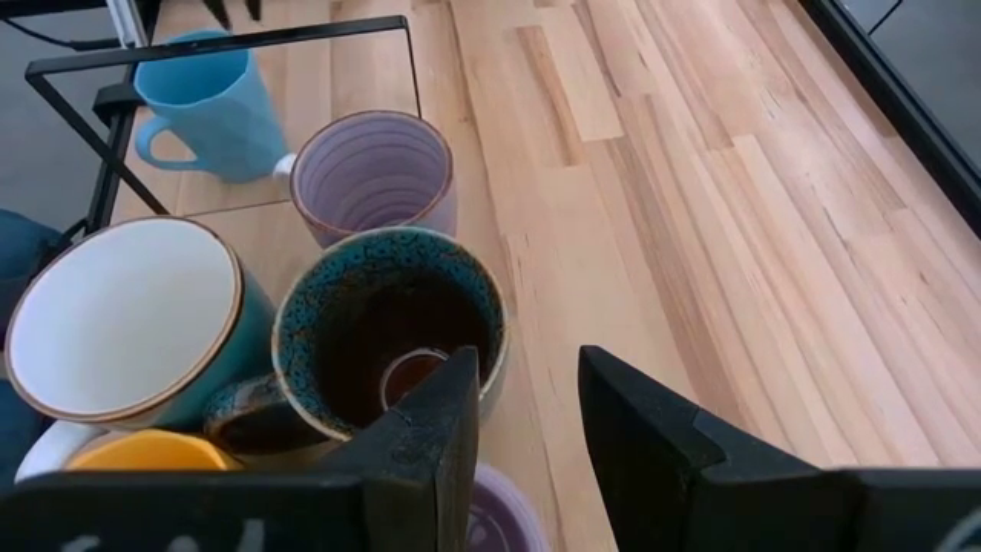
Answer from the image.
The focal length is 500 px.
the purple mug near (x=373, y=175) relative to the jaws, all three axes please
Answer:
3.1 inches left, 0.4 inches up and 8.3 inches forward
Looking at the gripper, is the dark teal brown-lined mug near (x=390, y=321) off to its left or its right?
Answer:
Left
what's the side-to-side gap from the fingers to the white-lined teal mug near (x=124, y=313)
Answer:
6.4 inches left
How far ahead of the fingertips, in the direction they point, is the white-lined teal mug near (x=124, y=313)?
Answer:
Approximately 3.6 inches
